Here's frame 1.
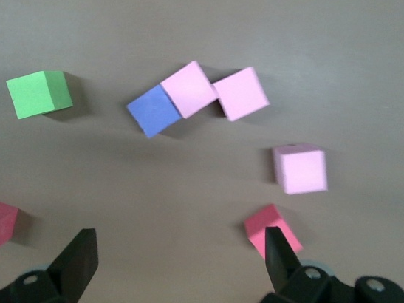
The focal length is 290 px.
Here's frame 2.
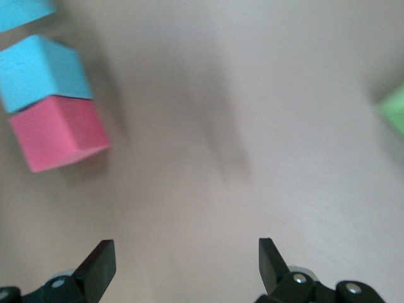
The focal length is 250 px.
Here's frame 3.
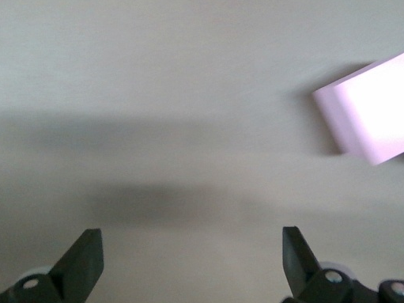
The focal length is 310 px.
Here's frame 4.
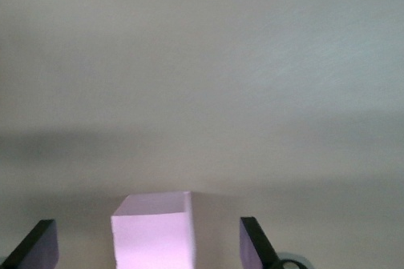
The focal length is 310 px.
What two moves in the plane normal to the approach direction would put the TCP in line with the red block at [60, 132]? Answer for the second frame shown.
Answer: Move the gripper 12.9 centimeters to the left and 7.0 centimeters up.
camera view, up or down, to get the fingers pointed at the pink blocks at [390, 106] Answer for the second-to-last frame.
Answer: Needs to go up.
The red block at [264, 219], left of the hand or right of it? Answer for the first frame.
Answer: Easy: right.
